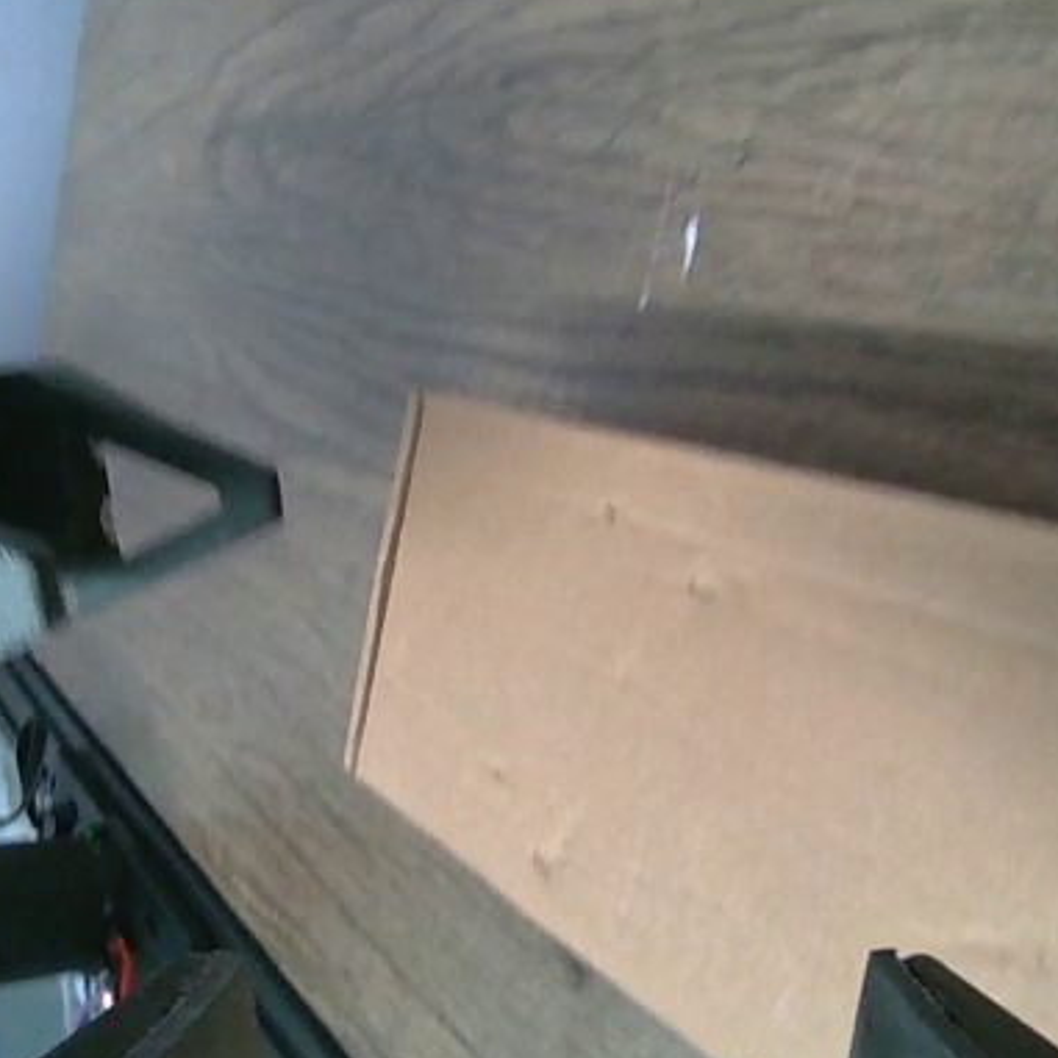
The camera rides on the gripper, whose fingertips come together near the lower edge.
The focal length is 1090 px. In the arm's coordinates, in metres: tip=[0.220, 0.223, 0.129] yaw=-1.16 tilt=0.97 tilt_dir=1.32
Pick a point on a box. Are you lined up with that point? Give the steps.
Box: pixel (756, 723)
Spot straight below the gripper: (960, 927)
Gap right in the image ~ -0.032 m
Gap up in the image ~ 0.026 m
Image right, in the arm's axes = (cos(yaw), sin(yaw)) = (cos(-1.16), sin(-1.16)) = (0.399, -0.917)
Image up, in the arm's axes = (-sin(yaw), cos(yaw)) = (0.917, 0.399)
Move = gap right * image right + gap up * image up = -0.032 * (0.399, -0.917) + 0.026 * (0.917, 0.399) = (0.011, 0.040) m
New position = tip + move = (0.220, 0.223) + (0.011, 0.040) = (0.231, 0.263) m
Distance to move = sqrt(0.011**2 + 0.040**2) = 0.041 m
Lined up (within 0.02 m)? 0.041 >= 0.02, so no
